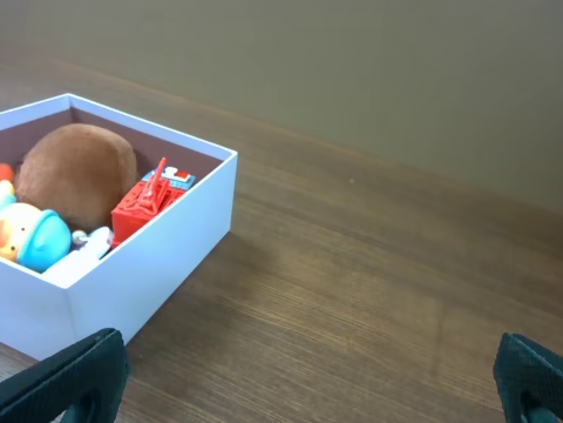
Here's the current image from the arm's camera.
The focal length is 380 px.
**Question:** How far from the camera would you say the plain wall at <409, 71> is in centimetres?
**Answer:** 53.7 centimeters

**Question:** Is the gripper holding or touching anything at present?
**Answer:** The gripper does not appear to be holding anything.

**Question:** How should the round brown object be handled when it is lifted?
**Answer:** With a wide, gentle grip.

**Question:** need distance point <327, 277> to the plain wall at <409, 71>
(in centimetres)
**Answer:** 34.7 centimeters

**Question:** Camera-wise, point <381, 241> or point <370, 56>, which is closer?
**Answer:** point <381, 241>

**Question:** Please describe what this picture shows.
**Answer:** A white open-topped box containing a round brown object and several colourful toy-like items stands on a brown wood-grain surface in front of a plain wall, with dark gripper tips visible at the lower edges.

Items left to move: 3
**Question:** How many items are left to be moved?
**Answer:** 3 items.

